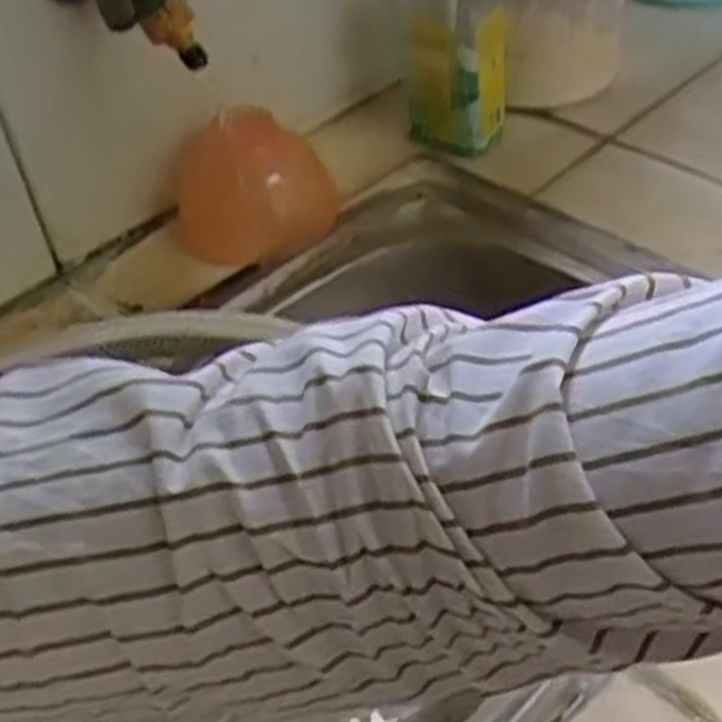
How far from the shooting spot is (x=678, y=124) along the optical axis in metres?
0.838

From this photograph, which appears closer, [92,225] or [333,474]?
[333,474]

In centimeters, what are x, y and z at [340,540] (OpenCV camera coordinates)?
(-0.5, 4.6, 26.6)

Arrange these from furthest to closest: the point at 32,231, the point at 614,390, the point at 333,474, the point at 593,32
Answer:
the point at 593,32, the point at 32,231, the point at 333,474, the point at 614,390

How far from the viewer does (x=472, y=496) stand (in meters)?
0.248

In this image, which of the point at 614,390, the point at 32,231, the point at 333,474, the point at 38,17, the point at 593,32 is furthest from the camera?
the point at 593,32

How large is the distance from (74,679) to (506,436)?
0.138 meters

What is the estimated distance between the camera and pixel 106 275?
79.9 centimetres

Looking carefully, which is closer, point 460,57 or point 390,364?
point 390,364

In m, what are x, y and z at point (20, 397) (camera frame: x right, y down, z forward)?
(-0.096, 0.011, 0.307)

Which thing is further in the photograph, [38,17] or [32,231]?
[32,231]

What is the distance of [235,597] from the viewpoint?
27.4cm

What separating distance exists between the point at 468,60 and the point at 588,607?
2.078ft

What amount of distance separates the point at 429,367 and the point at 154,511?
3.09 inches

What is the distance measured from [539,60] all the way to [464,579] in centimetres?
74.8

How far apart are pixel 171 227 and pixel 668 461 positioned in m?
0.658

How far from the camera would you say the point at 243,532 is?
26.9 centimetres

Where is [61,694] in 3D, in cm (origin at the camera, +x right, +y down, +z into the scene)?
(-8.1, 9.1, 29.2)

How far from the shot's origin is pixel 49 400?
303 mm

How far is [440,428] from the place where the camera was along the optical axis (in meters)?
0.258

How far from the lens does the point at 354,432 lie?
0.266 m

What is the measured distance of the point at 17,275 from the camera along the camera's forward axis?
0.796 m

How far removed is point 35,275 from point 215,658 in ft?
1.879
